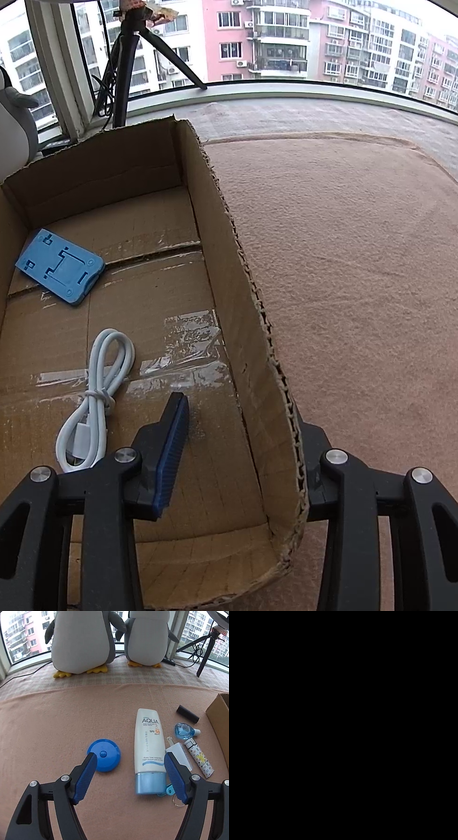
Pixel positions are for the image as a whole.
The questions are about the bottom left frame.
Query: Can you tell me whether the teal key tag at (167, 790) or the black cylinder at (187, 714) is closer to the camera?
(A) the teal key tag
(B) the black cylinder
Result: A
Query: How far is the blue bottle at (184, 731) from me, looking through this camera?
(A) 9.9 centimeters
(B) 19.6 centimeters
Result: B
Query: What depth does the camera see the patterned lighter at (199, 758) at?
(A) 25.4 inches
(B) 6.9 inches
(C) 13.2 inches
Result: B
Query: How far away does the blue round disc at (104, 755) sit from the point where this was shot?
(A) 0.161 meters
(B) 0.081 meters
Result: A
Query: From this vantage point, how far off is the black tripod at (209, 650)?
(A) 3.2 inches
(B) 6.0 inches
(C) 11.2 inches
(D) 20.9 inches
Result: C
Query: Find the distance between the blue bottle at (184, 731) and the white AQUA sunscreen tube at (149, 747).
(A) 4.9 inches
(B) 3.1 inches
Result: B
